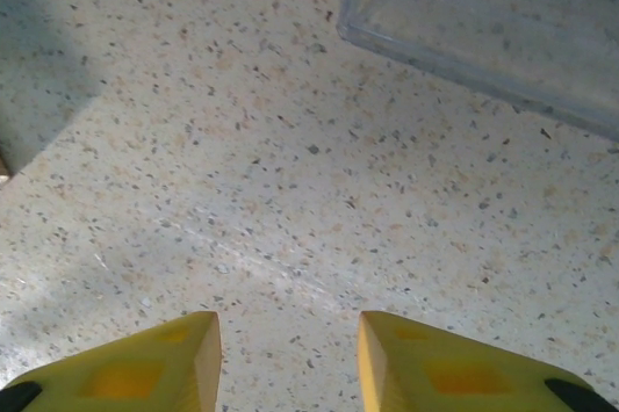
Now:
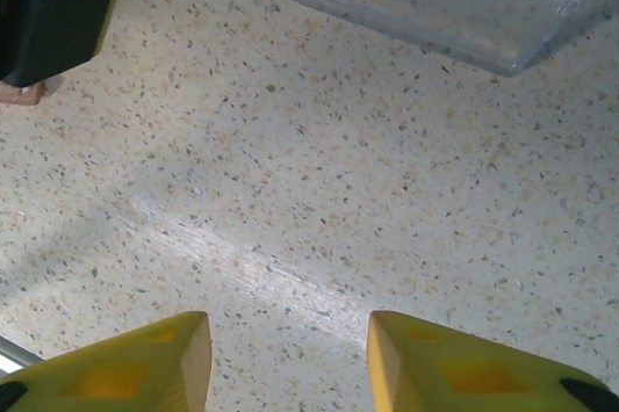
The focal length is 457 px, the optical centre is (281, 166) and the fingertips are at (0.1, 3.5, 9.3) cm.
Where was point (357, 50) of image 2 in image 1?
[426, 105]
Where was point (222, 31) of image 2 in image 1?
[251, 77]
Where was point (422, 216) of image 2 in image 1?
[506, 316]
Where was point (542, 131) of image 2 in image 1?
out of view
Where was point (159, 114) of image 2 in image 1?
[175, 175]
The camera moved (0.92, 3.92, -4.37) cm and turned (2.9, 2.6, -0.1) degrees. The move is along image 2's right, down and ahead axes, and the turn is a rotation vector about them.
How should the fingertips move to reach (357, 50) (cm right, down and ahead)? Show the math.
Same point in image 1: (426, 105)
Lens distortion: small
Without the rotation = (426, 105) rotated by (-2.9, -2.6, 0.1) degrees = (403, 129)
Parallax in y = 129 - 50 = 79 px
Pixels from centre = 129 - 166 = -37 px
Depth = (focal length · move down - pixels from centre · move ahead) / parallax = (457 · 3.92 - (-37) · (-4.37)) / 79 = (1791.44 - 161.69) / 79 = 1629.75 / 79 = 20.6 cm
Right of the camera = (x - centre x) · depth / focal length = (357 - 281) · 20.6 / 457 = 3.4 cm
Down from the camera = (y - centre y) · depth / focal length = (50 - 166) · 20.6 / 457 = -5.2 cm
From the fingertips = (right, down, depth) - fingertips = (3.4, -5.2, 20.6) - (0.1, 3.5, 9.3) = (3.3, -8.7, 11.3) cm
Between the fingers? no
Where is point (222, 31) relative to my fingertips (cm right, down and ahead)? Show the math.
Same point in image 1: (251, 77)
Lens distortion: small
Without the rotation = (251, 77) rotated by (-2.9, -2.6, 0.1) degrees = (231, 100)
Parallax in y = 100 - 31 = 69 px
Pixels from centre = 100 - 166 = -66 px
Depth = (focal length · move down - pixels from centre · move ahead) / parallax = (457 · 3.92 - (-66) · (-4.37)) / 69 = (1791.44 - 288.42) / 69 = 1503.02 / 69 = 21.8 cm
Right of the camera = (x - centre x) · depth / focal length = (222 - 281) · 21.8 / 457 = -2.8 cm
Down from the camera = (y - centre y) · depth / focal length = (31 - 166) · 21.8 / 457 = -6.4 cm
From the fingertips = (right, down, depth) - fingertips = (-2.8, -6.4, 21.8) - (0.1, 3.5, 9.3) = (-2.9, -9.9, 12.5) cm
Between the fingers? no
